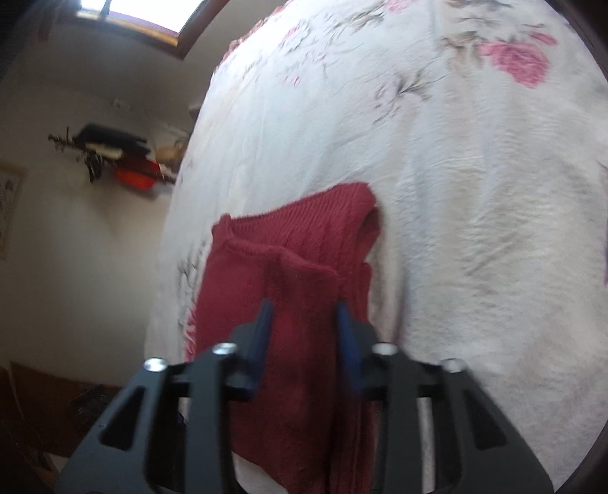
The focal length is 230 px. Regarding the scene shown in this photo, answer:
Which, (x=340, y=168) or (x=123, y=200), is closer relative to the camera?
(x=340, y=168)

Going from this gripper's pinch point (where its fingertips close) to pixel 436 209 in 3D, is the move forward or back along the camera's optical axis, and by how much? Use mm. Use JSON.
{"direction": "forward", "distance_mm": 24}

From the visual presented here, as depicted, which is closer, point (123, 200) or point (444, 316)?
point (444, 316)

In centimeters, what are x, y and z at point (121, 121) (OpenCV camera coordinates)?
(-196.0, -137.9, 164.6)

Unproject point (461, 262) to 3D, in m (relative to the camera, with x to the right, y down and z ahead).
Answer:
(0.107, 0.008, 0.135)

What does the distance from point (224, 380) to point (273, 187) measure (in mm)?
308

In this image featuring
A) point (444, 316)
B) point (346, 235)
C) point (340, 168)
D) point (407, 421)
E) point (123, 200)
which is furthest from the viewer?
point (123, 200)

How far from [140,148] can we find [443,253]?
2.253 m

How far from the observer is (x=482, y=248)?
0.126 meters

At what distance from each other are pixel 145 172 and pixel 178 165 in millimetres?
432

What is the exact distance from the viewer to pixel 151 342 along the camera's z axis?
648 millimetres

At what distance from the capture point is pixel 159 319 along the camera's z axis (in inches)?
23.80

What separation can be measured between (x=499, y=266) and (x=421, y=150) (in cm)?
11.7

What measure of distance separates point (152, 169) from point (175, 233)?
5.673ft

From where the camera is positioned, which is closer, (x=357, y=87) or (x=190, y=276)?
(x=357, y=87)

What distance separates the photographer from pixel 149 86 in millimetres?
1551

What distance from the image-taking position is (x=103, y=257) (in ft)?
5.330

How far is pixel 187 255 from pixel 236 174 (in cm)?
22.6

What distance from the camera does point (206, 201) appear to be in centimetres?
51.6

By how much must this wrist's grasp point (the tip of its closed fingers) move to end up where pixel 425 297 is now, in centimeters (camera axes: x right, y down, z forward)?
(8.3, -0.3, 1.8)

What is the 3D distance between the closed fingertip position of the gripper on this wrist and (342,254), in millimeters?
60

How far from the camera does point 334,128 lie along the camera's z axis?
27.8 centimetres

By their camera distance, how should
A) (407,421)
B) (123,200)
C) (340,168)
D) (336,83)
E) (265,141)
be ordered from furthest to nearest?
(123,200), (265,141), (336,83), (340,168), (407,421)

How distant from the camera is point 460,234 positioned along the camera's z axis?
138 millimetres

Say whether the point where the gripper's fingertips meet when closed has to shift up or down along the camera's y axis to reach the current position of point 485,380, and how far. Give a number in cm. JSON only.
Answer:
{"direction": "down", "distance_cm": 4.7}

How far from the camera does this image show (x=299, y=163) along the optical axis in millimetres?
313

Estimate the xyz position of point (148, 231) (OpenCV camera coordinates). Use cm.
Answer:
(-158.6, -19.1, 202.0)
